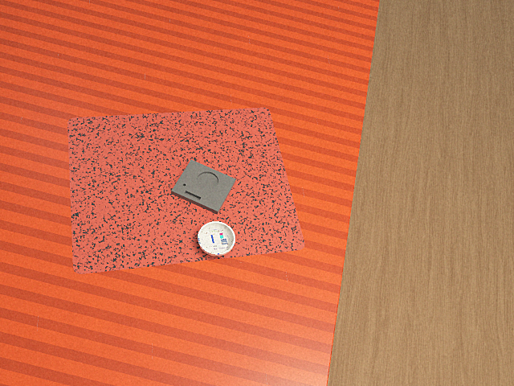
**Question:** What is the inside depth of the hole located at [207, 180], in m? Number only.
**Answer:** 0.005

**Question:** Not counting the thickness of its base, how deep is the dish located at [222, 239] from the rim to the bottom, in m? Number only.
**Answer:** 0.020

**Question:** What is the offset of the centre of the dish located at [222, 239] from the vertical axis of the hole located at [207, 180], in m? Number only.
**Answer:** 0.140

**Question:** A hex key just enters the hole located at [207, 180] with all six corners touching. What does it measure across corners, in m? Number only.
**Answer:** 0.045

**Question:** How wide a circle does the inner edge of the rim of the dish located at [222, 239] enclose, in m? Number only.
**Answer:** 0.066

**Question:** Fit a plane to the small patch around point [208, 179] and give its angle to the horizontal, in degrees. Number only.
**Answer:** 0

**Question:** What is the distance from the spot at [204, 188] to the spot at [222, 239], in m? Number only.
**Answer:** 0.120

